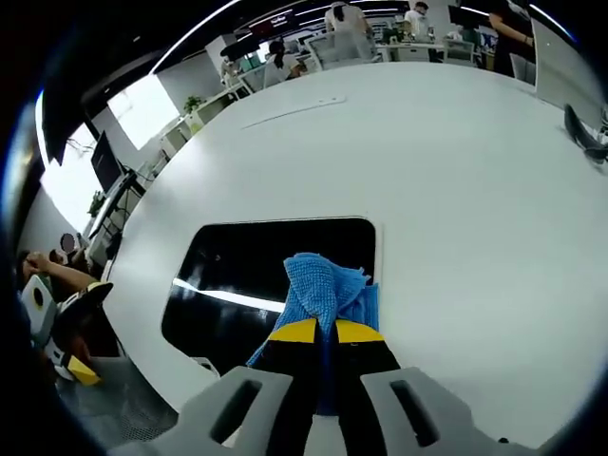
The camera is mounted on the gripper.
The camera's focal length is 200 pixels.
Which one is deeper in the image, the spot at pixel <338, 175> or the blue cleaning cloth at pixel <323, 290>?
spot at pixel <338, 175>
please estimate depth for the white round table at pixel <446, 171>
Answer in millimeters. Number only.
178
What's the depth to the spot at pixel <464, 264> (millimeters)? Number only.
121
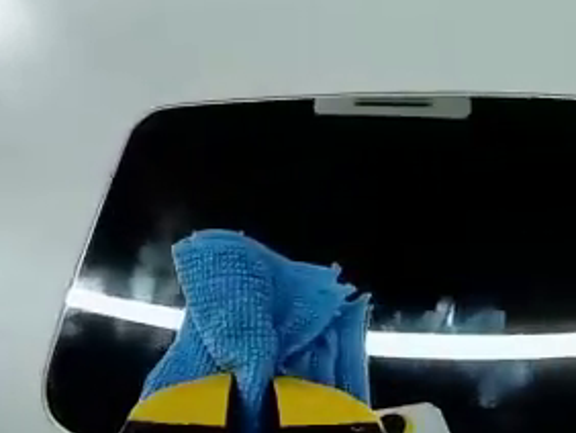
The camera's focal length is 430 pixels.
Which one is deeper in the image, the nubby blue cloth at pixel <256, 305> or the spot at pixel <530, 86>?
spot at pixel <530, 86>
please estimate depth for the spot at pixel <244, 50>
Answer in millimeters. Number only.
226
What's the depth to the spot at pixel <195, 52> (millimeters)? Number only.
236
